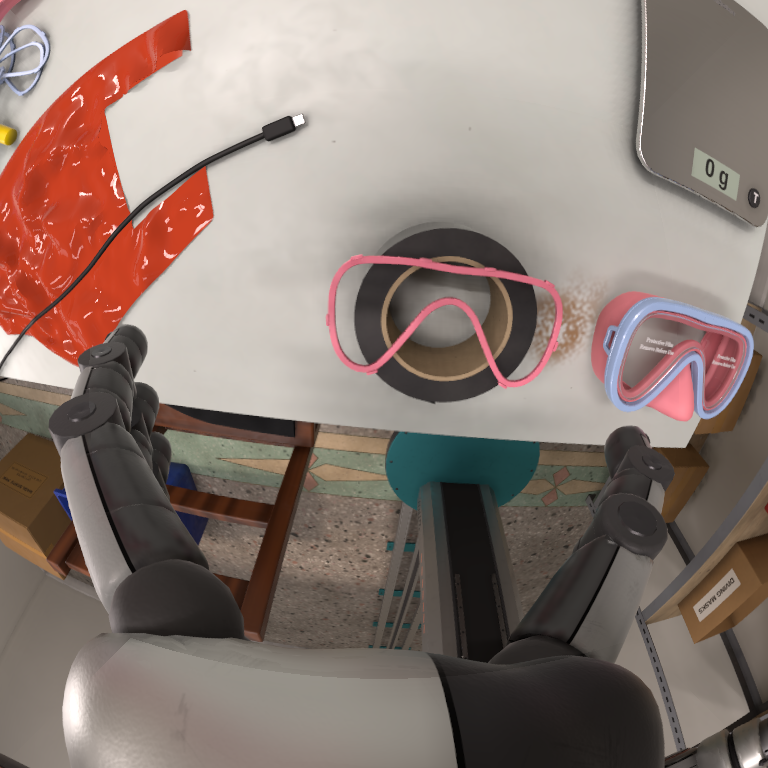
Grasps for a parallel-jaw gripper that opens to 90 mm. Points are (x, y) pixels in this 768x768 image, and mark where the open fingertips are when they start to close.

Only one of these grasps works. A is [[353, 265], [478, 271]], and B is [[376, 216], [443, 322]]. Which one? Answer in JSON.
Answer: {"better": "B", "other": "too_narrow"}

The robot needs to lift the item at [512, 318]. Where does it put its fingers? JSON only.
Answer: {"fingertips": [[398, 220], [439, 309]]}

